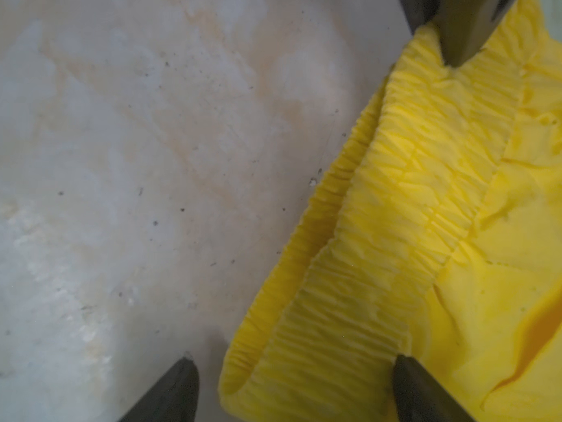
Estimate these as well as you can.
tool tip to the fabric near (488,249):
3.2 in.
